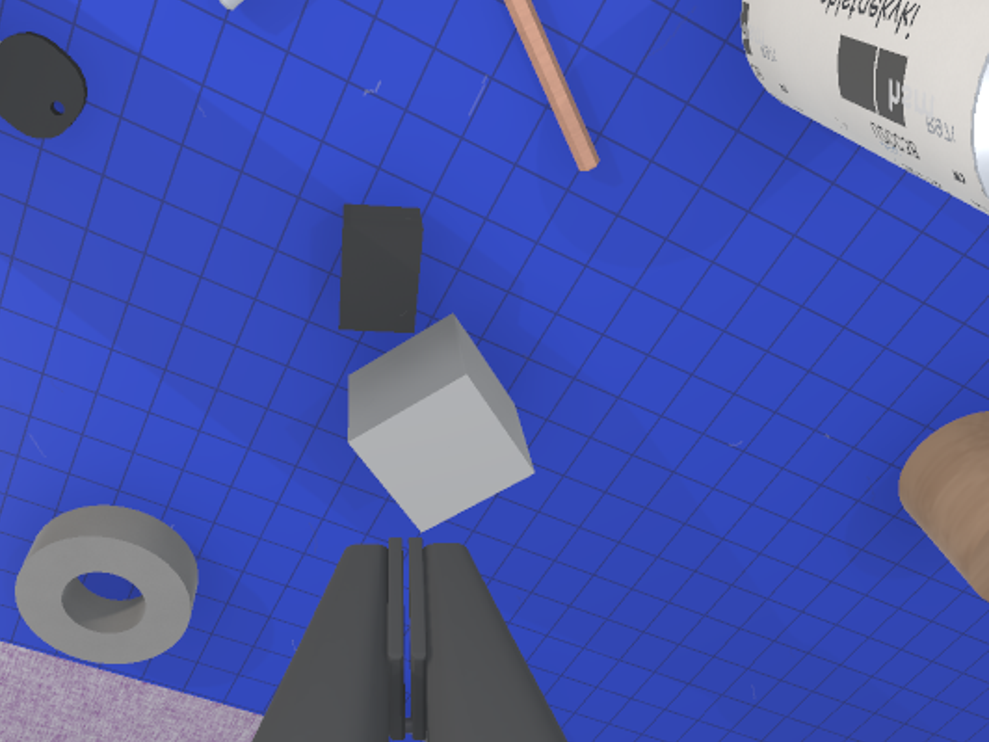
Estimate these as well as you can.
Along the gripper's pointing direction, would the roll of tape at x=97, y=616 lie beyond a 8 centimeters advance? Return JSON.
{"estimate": true}

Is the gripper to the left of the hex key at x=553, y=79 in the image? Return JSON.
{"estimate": true}

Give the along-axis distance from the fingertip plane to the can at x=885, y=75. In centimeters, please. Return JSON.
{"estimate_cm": 11.8}

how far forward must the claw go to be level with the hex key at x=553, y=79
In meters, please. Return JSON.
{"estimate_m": 0.197}

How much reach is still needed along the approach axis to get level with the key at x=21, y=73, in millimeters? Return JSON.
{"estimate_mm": 193}

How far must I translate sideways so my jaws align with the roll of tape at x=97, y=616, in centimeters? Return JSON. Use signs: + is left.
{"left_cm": 12.1}

